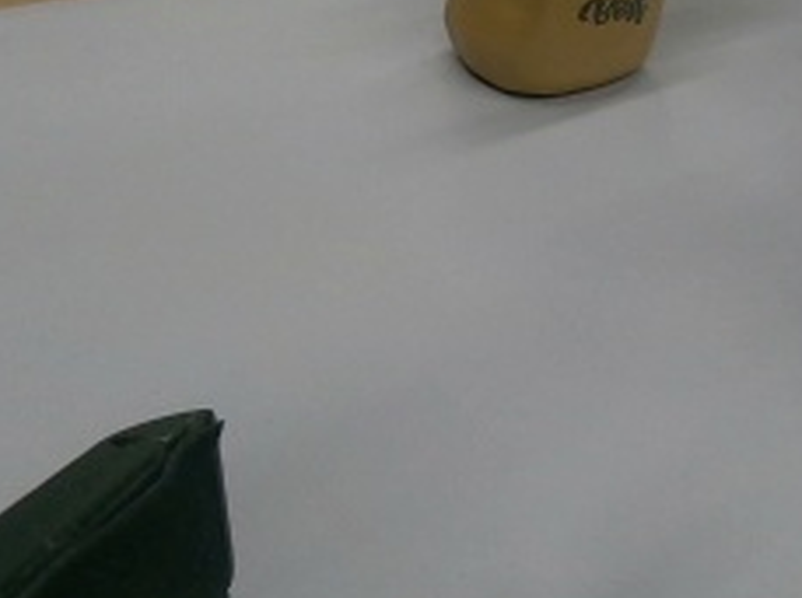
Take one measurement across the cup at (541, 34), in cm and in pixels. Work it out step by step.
Real span ≈ 7.8 cm
Endpoints: (450, 34), (653, 34)
Apparent span = 653 − 450 = 203 px
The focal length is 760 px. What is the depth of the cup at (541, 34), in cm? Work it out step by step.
Depth = focal length × real span ÷ apparent span = 760 × 7.8 ÷ 203 = 29.2 cm
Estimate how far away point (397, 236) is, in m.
0.226
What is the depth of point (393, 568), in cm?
15.1
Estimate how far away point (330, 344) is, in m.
0.193
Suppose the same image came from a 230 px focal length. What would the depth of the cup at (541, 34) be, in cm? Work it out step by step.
Depth = focal length × real span ÷ apparent span = 230 × 7.8 ÷ 203 = 8.8 cm
